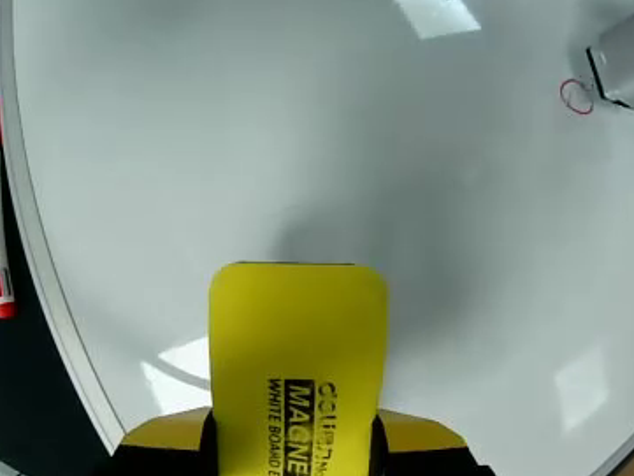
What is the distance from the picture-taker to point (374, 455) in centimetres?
8.6

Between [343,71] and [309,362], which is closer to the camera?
[309,362]

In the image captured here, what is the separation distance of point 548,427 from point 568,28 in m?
0.282

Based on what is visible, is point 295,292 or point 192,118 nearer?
point 295,292

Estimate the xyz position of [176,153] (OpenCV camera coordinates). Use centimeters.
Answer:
(-7.0, -4.3, 17.3)

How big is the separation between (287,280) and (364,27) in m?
0.166

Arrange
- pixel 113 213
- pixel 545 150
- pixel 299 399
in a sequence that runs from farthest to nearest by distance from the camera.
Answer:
pixel 545 150 > pixel 113 213 > pixel 299 399

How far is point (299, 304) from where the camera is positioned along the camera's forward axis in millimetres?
91

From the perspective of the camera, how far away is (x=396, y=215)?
178mm

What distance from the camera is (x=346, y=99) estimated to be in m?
0.182

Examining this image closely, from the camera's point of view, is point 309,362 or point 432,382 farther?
point 432,382

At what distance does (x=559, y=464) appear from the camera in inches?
6.84

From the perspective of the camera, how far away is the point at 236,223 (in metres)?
0.172

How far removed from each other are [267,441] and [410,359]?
0.336 feet

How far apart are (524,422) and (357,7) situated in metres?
0.262

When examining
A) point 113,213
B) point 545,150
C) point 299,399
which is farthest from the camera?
point 545,150

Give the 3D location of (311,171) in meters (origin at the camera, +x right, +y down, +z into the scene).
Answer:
(-0.002, -0.032, 0.177)

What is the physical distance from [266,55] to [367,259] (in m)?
0.120

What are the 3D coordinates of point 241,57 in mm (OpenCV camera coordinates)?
(-39, -98, 180)

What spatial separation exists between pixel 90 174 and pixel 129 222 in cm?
3.7

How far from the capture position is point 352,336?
91 mm

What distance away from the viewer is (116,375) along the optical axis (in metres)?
0.160

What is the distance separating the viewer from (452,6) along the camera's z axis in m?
0.194
